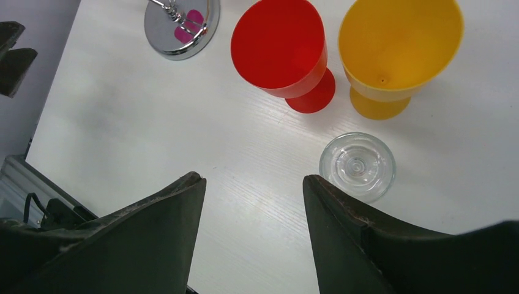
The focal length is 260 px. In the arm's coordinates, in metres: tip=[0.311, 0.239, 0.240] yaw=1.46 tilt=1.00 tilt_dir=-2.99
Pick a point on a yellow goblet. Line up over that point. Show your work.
Yellow goblet: at (401, 35)
Where the gripper would land: (316, 171)
Offset right in the image ≈ 0.095 m
Offset up in the image ≈ 0.127 m
Image right, in the arm's axes = (cos(yaw), sin(yaw)) = (cos(1.46), sin(1.46)) = (0.111, 0.994)
Image up, in the arm's axes = (-sin(yaw), cos(yaw)) = (-0.994, 0.111)
Move = offset right * image right + offset up * image up = 0.095 * (0.111, 0.994) + 0.127 * (-0.994, 0.111) = (-0.116, 0.109) m
New position = tip + move = (0.311, 0.239) + (-0.116, 0.109) = (0.195, 0.348) m
Length of the move = sqrt((-0.116)^2 + 0.109^2) = 0.159 m
Lined up to begin with (within 0.02 m)? 0.159 >= 0.02, so no
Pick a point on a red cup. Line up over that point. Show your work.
Red cup: at (278, 41)
Where the gripper would land: (316, 171)
Offset right in the image ≈ -0.018 m
Offset up in the image ≈ 0.133 m
Image right, in the arm's axes = (cos(yaw), sin(yaw)) = (cos(1.46), sin(1.46)) = (0.111, 0.994)
Image up, in the arm's axes = (-sin(yaw), cos(yaw)) = (-0.994, 0.111)
Move = offset right * image right + offset up * image up = -0.018 * (0.111, 0.994) + 0.133 * (-0.994, 0.111) = (-0.134, -0.003) m
New position = tip + move = (0.311, 0.239) + (-0.134, -0.003) = (0.177, 0.236) m
Length of the move = sqrt((-0.134)^2 + (-0.003)^2) = 0.134 m
Lined up to begin with (within 0.02 m)? 0.134 >= 0.02, so no
